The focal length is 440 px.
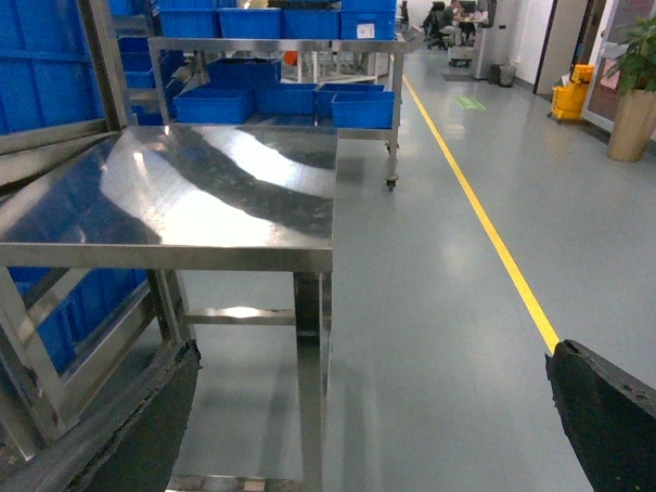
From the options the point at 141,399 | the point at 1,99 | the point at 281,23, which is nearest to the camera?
the point at 141,399

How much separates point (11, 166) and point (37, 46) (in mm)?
332

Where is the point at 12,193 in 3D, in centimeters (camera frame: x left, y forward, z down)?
(55.9, 77.6, -9.3)

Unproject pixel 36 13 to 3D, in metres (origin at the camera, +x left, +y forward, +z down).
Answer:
(0.604, 0.918, -0.483)

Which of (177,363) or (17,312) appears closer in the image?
(177,363)

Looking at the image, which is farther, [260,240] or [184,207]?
[184,207]

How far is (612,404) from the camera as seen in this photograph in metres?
0.080

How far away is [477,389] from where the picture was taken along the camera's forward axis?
1.376 m

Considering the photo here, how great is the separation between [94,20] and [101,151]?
1.013 feet

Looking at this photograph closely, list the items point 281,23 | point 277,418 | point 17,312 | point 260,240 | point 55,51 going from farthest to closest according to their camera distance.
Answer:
1. point 281,23
2. point 277,418
3. point 55,51
4. point 17,312
5. point 260,240

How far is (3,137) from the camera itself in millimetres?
791

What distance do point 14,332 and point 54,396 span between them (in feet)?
0.531

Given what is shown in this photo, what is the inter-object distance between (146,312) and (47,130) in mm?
654

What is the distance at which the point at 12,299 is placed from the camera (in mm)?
670

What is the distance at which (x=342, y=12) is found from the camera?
8.272 feet

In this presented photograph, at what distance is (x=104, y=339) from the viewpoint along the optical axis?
1.147 meters

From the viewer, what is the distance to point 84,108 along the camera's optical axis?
3.560 ft

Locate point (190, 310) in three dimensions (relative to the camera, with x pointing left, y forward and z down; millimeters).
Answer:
(448, 1417, 210)

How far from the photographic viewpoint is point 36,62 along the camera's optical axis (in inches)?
36.14

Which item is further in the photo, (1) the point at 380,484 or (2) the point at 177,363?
(1) the point at 380,484

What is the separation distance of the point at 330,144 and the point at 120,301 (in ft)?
2.742

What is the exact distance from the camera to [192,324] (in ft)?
4.799
